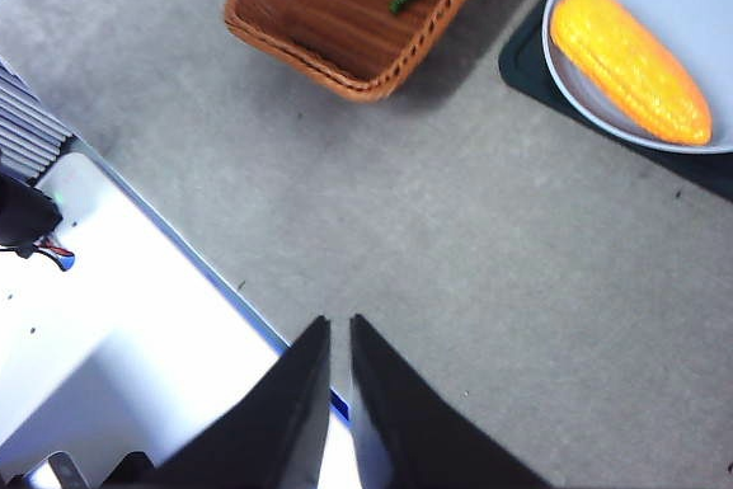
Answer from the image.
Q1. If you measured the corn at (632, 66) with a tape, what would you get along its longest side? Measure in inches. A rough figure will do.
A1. About 5 in.

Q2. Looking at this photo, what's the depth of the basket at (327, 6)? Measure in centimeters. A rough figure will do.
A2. I'd estimate 54 cm.

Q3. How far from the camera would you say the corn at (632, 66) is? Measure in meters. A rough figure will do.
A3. Depth: 0.37 m.

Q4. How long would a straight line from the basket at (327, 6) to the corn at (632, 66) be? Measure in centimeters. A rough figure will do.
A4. 28 cm

